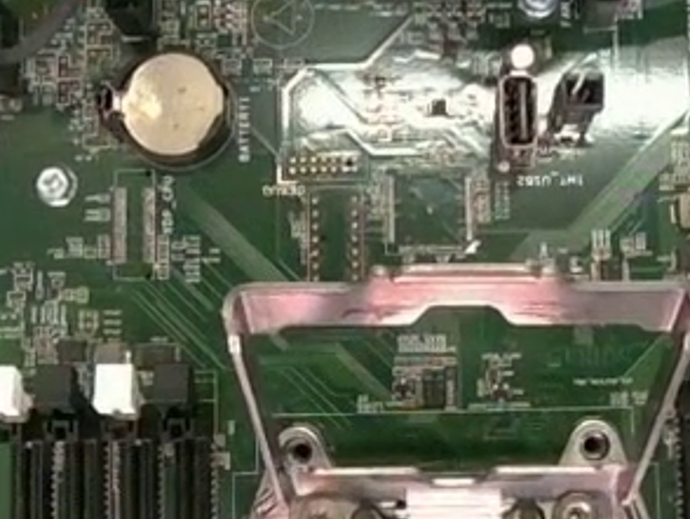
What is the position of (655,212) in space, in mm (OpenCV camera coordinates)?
(60, -9, 177)

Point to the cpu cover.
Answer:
[456, 294]

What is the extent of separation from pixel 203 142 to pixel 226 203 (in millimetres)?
12

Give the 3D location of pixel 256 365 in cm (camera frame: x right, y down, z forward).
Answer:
(-1.6, 2.0, 17.8)

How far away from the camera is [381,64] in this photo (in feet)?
0.610

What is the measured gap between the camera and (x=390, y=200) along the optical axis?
0.181 m

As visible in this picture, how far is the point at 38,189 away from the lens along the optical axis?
0.612 feet

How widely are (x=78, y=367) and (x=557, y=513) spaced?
3.68 inches

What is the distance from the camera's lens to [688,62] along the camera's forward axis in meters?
0.181

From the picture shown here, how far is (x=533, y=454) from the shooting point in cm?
17.1

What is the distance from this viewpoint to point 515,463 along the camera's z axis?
16.8 cm

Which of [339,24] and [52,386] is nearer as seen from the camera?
[52,386]

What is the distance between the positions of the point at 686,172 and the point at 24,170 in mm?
129

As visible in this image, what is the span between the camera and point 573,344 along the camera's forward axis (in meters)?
0.174

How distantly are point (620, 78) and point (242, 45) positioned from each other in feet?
0.244

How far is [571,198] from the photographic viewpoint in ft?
0.586

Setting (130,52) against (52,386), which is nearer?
(52,386)
